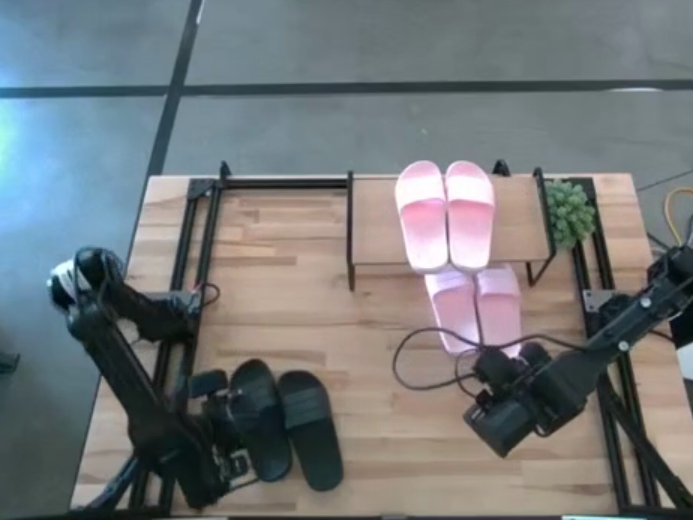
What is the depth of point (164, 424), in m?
0.64
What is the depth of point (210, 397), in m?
0.82
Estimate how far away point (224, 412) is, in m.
0.78
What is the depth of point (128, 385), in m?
0.63
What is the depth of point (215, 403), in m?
0.83
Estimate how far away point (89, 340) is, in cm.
61.8
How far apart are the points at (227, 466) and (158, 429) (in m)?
0.20
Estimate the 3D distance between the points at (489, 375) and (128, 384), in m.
0.52
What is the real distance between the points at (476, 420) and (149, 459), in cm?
47.7
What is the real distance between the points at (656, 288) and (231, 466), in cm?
69.5
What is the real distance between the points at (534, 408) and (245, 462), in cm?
47.8
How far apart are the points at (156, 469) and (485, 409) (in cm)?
49.4
